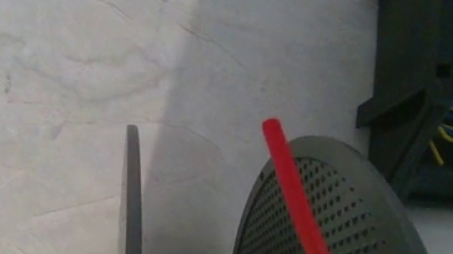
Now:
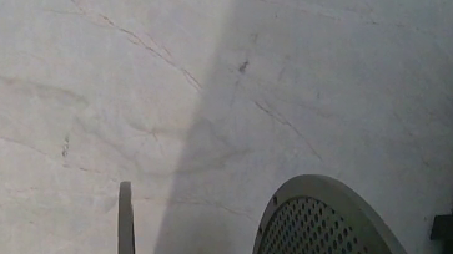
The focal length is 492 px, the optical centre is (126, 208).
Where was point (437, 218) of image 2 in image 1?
[359, 108]
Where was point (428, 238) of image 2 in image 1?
[355, 127]
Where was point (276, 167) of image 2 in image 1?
[207, 81]
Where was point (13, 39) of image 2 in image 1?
out of view
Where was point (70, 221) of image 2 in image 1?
[19, 151]
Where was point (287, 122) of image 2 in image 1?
[212, 40]
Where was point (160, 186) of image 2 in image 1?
[101, 110]
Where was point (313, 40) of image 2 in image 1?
out of view
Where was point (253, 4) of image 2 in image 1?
out of view
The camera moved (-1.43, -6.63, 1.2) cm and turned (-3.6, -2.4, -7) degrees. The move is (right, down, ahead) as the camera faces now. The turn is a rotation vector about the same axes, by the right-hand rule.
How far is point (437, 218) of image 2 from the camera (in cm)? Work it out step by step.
Match in image 1: (359, 108)
Lens distortion: small
Corrected for the turn = (359, 108) rotated by (3.6, 2.4, 7) degrees = (401, 105)
Disparity in y = 105 - 218 = -113 px
Pixels from centre = 105 - 208 = -103 px
Depth = (focal length × move down - pixels from centre × move ahead) / disparity = (492 × (-6.63) - (-103) × 1.2) / (-113) = (-3261.96 - (-123.6)) / (-113) = -3138.36 / (-113) = 27.8 cm
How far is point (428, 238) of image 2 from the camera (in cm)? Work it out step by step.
Match in image 1: (355, 127)
Lens distortion: small
Corrected for the turn = (355, 127) rotated by (3.6, 2.4, 7) degrees = (394, 124)
Disparity in y = 124 - 238 = -114 px
Pixels from centre = 124 - 208 = -84 px
Depth = (focal length × move down - pixels from centre × move ahead) / disparity = (492 × (-6.63) - (-84) × 1.2) / (-114) = (-3261.96 - (-100.8)) / (-114) = -3161.16 / (-114) = 27.7 cm
